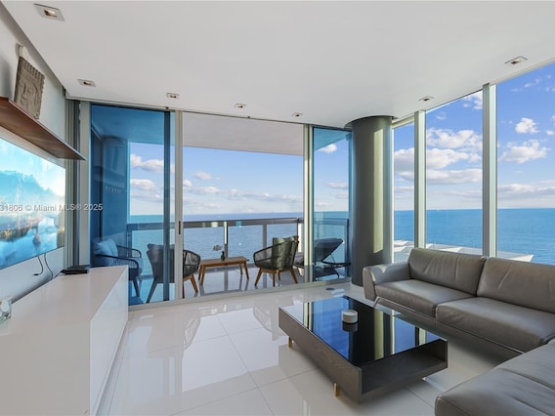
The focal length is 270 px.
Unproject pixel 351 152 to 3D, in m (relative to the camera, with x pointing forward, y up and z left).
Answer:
(4.61, 0.95, -1.27)

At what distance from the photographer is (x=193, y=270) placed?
391 cm

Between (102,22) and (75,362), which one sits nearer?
(75,362)

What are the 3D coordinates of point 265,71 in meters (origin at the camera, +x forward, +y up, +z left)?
(2.64, 1.32, 0.11)

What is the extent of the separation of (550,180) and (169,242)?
4452 mm

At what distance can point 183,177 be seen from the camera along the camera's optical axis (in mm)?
3735

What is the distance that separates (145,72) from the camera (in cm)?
269

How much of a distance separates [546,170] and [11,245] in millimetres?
4639

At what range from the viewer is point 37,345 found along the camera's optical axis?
1.48 m

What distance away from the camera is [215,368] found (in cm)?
219

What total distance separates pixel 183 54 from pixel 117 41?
0.48 metres

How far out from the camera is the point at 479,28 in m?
1.95

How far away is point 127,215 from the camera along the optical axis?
3.58 m

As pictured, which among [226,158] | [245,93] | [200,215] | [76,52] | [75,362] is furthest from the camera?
[226,158]

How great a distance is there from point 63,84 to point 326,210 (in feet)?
12.3

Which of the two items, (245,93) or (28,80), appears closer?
(28,80)

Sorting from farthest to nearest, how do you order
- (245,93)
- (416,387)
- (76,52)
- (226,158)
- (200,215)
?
(226,158)
(200,215)
(245,93)
(76,52)
(416,387)

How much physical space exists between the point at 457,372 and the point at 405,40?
261 centimetres

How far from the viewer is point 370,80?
2.81 meters

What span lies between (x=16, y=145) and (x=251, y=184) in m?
6.73

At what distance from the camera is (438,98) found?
3.28 metres

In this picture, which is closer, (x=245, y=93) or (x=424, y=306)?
(x=424, y=306)

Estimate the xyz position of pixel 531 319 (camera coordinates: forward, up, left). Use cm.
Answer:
(196, -84, -191)
